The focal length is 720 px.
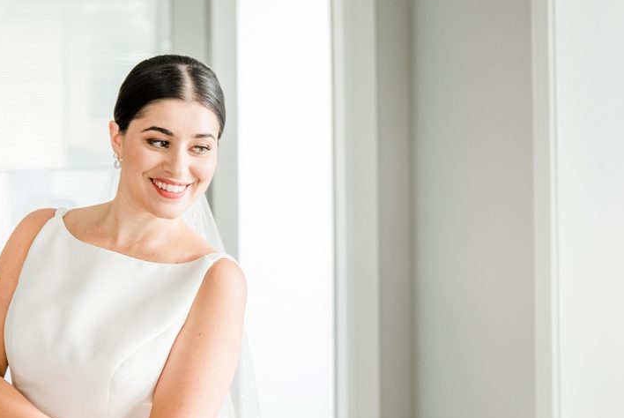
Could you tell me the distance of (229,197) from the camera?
2552 mm

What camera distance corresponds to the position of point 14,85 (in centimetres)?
245

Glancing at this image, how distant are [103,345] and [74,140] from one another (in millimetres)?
1520

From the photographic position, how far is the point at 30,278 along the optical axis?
122 cm

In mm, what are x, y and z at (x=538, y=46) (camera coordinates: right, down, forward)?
(603, -432, 1958)

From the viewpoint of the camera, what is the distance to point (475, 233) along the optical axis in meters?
2.29

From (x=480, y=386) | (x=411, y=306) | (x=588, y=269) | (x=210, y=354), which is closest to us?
(x=210, y=354)

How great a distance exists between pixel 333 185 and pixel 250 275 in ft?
1.49

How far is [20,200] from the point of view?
2.46 m

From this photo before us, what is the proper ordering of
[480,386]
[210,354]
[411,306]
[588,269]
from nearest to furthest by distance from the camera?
[210,354]
[588,269]
[480,386]
[411,306]

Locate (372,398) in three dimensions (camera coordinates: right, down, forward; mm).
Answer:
(223, 701, 2660)

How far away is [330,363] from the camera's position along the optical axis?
2.71 meters

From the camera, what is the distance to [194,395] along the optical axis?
1.07 m

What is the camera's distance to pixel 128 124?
1147mm

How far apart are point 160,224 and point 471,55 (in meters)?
1.41

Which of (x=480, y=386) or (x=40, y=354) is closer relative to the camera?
(x=40, y=354)

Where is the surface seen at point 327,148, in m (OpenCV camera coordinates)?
(0.06, -0.22, 2.69)

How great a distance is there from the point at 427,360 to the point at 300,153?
34.9 inches

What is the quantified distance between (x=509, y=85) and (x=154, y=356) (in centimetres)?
141

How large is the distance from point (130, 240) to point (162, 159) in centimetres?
19

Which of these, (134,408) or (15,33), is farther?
(15,33)

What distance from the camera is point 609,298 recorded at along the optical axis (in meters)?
1.94
